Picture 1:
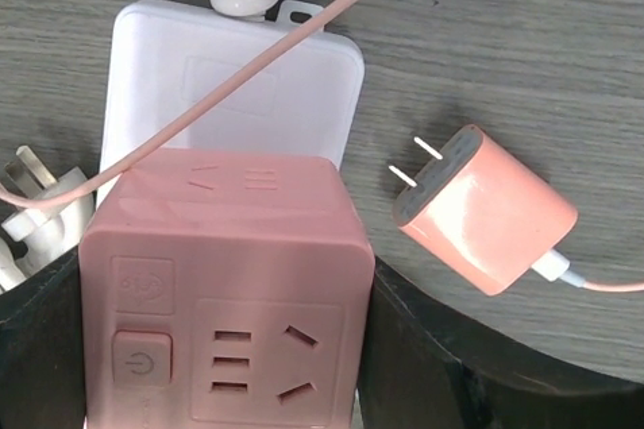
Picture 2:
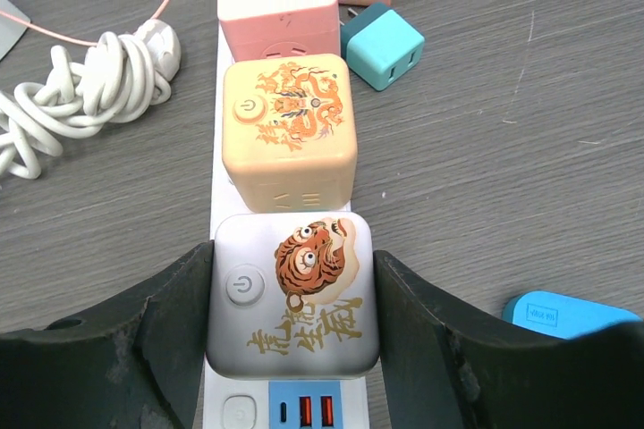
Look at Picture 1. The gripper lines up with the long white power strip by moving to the left.
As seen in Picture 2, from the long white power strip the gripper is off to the right.
